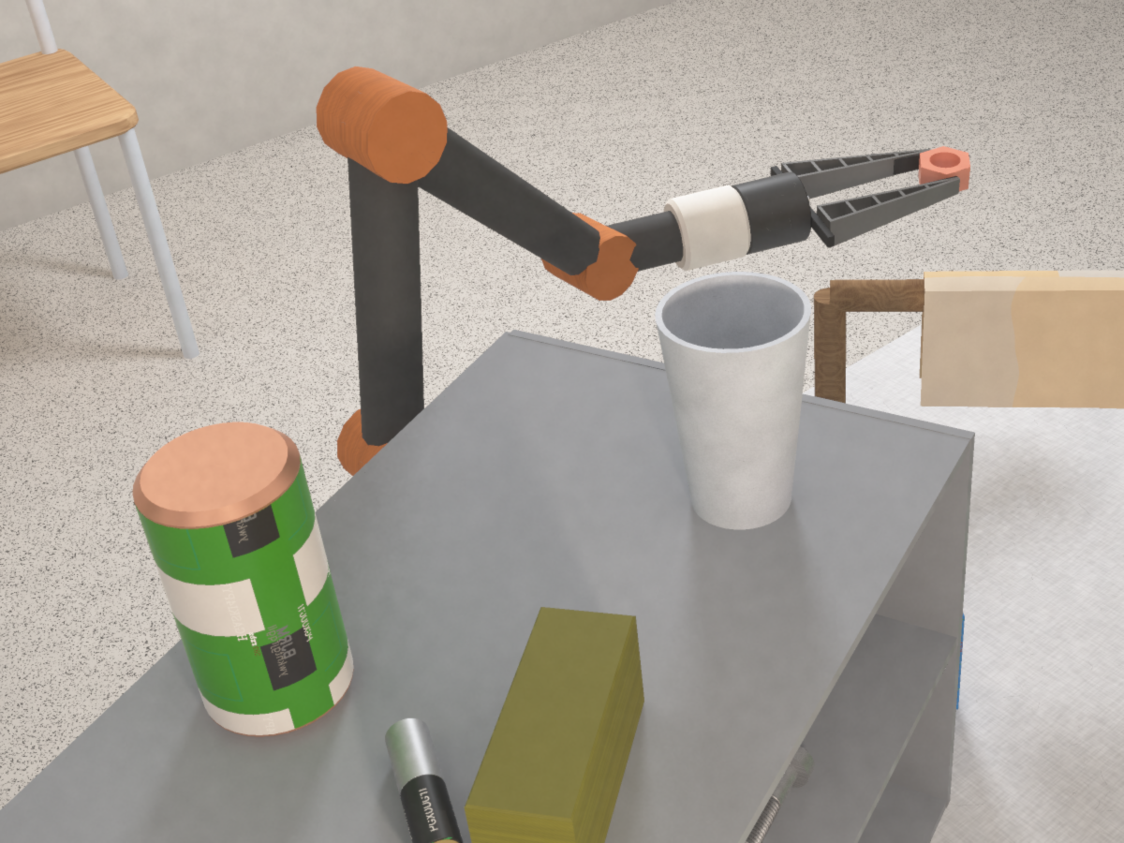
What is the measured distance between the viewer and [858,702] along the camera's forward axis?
78.9 centimetres

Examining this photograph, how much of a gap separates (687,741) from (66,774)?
0.260 m

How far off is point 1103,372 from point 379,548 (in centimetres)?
51.3

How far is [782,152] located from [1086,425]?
192.5 cm

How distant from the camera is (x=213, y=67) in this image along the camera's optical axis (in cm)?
322.0

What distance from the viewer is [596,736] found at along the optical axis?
21.29 inches

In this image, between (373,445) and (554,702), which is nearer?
(554,702)

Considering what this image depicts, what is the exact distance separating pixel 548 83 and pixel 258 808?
302.1 cm

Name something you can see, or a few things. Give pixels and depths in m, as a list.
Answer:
- cup (736, 391): 0.648 m
- can (246, 576): 0.573 m

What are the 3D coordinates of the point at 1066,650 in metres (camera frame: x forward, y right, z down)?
(0.997, 0.339, 0.154)

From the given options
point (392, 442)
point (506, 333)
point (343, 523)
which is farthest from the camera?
point (506, 333)

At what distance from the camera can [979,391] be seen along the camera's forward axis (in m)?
0.989

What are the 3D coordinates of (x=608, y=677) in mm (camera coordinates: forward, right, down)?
(564, 18, 98)

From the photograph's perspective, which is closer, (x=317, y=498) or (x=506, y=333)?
(x=506, y=333)

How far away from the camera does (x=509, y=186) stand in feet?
3.177

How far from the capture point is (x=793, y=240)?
3.849 feet

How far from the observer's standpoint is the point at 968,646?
101.0 centimetres

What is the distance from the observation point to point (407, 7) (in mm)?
3411
